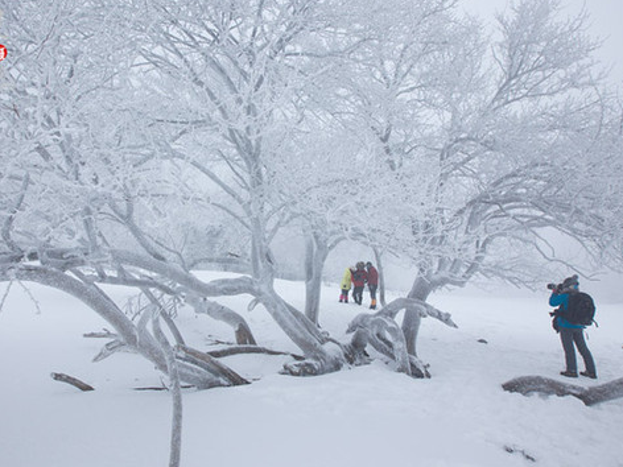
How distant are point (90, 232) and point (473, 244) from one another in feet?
14.8

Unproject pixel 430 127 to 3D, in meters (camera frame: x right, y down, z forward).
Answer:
(2.16, -1.93, 6.93)

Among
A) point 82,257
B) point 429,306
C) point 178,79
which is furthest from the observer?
point 429,306

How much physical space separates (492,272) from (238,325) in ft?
14.7

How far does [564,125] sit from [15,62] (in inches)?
285

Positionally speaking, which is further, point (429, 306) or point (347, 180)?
point (429, 306)

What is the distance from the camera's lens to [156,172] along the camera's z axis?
10.8 ft

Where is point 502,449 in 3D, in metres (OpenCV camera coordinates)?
(1.76, 2.01, 3.46)

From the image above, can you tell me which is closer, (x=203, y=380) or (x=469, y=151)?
(x=203, y=380)

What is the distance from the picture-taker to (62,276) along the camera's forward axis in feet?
10.7

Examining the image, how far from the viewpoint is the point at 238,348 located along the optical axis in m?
6.41

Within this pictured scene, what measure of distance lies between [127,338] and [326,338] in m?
3.85

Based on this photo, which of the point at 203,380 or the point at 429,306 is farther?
the point at 429,306

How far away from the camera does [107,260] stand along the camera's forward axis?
3.27 meters

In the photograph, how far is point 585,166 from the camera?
5.12 meters

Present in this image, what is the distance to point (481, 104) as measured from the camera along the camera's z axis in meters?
6.60

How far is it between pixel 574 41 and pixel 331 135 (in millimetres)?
4906

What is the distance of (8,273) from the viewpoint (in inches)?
113

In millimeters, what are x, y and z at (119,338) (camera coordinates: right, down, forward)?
(-2007, 1097, 3789)

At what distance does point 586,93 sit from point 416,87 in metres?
2.96

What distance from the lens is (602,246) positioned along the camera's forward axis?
5.24m

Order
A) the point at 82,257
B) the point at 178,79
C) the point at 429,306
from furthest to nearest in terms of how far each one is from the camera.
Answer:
the point at 429,306 > the point at 178,79 > the point at 82,257

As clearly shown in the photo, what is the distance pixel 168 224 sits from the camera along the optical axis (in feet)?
11.8
